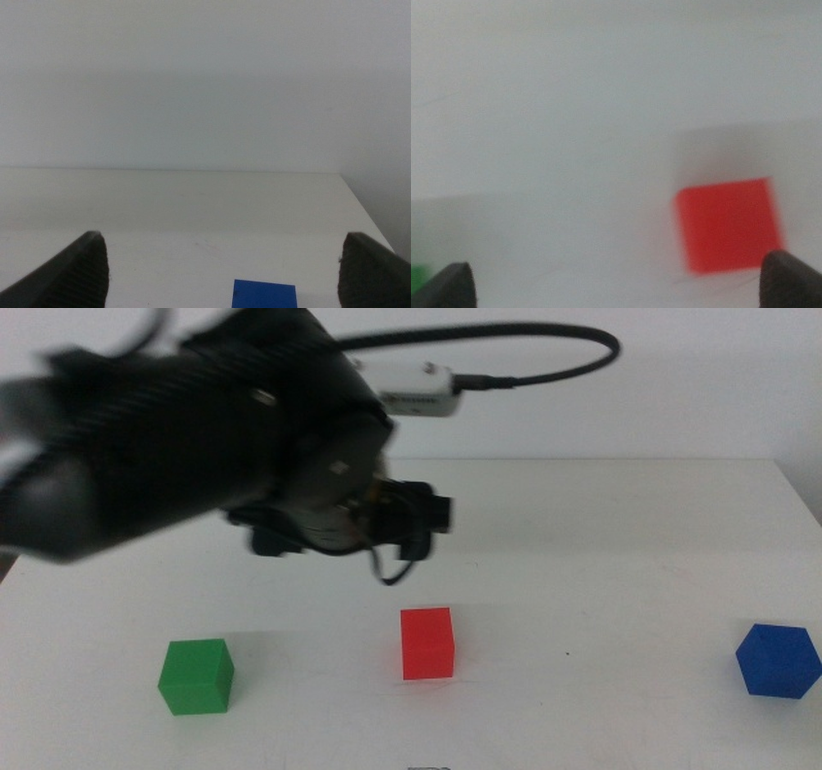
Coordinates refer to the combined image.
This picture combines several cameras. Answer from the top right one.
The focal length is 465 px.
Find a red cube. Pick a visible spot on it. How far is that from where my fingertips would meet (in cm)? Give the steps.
Where the fingertips would meet: pixel (629, 287), depth ≈ 11.9 cm
Red cube: pixel (728, 224), depth ≈ 24.9 cm
Forward = object depth - fingertip depth = 24.9 - 11.9 = 13.0 cm
Right of the fingertips ≈ 5.7 cm
Down from the fingertips ≈ -0.2 cm
Straight-line distance = √(forward² + right² + down²) = √(13.0² + 5.7² + (-0.2)²) = 14.2 cm
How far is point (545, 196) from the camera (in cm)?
30.9
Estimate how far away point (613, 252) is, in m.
0.300
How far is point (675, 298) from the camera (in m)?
0.292
